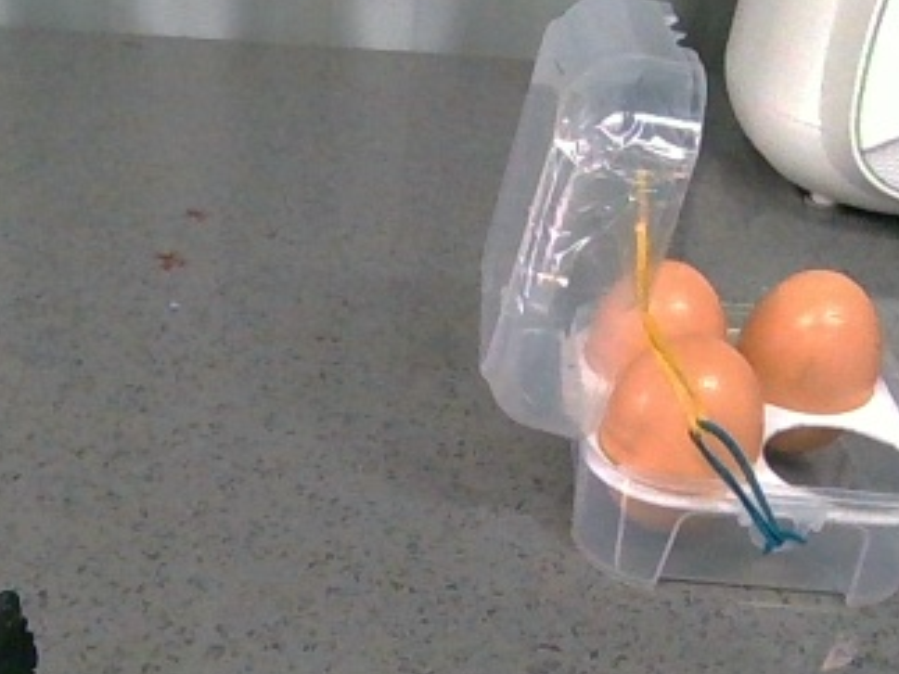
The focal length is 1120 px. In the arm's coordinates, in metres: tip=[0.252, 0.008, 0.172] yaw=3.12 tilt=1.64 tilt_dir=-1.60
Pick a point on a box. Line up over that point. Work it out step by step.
Box: pixel (775, 524)
Where the gripper would land: below the image
Gap right in the image ≈ 0.090 m
Gap up in the image ≈ 0.149 m
Image right, in the arm's axes = (cos(yaw), sin(yaw)) = (cos(3.12), sin(3.12)) = (-1.000, 0.022)
Image up, in the arm's axes = (-sin(yaw), cos(yaw)) = (-0.022, -1.000)
Move = gap right · image right + gap up · image up = 0.090 · (-1.000, 0.022) + 0.149 · (-0.022, -1.000) = (-0.093, -0.147) m
Target = tip + move = (0.252, 0.008) + (-0.093, -0.147) = (0.159, -0.139) m
Length of the move = √((-0.093)² + (-0.147)²) = 0.174 m
Lined up before moving (within 0.02 m)? 0.174 ≥ 0.02, so no
